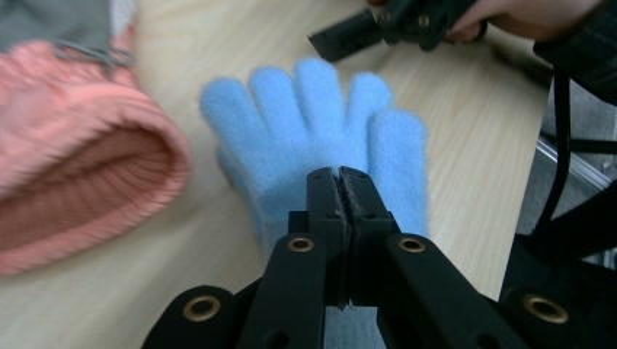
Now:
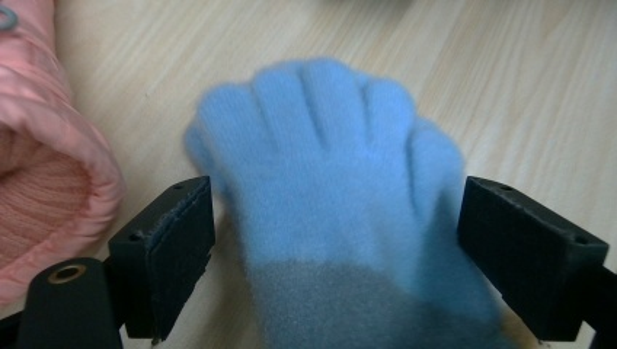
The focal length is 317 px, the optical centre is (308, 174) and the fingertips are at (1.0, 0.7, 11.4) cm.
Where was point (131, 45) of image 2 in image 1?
[180, 77]
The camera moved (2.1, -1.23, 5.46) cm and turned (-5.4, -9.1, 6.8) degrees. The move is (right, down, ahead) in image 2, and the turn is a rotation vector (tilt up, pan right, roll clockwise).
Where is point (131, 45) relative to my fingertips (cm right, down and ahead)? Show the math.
Match in image 1: (180, 77)
Lens distortion: small
With the camera's turn undone = (180, 77) rotated by (5.4, 9.1, -6.8) degrees = (221, 62)
Parallax in x = 221 - 131 = 90 px
Pixels from centre = 221 - 308 = -87 px
Depth = (focal length · move right - pixels from centre · move ahead) / parallax = (317 · 2.1 - (-87) · 5.46) / 90 = (665.7 - (-475.02)) / 90 = 1140.72 / 90 = 12.7 cm
Right of the camera = (x - centre x) · depth / focal length = (131 - 308) · 12.7 / 317 = -7.1 cm
Down from the camera = (y - centre y) · depth / focal length = (45 - 174) · 12.7 / 317 = -5.2 cm
Offset = (right, down, depth) - fingertips = (-7.1, -5.2, 12.7) - (1.0, 0.7, 11.4) = (-8.1, -5.9, 1.3) cm
Between the fingers? no
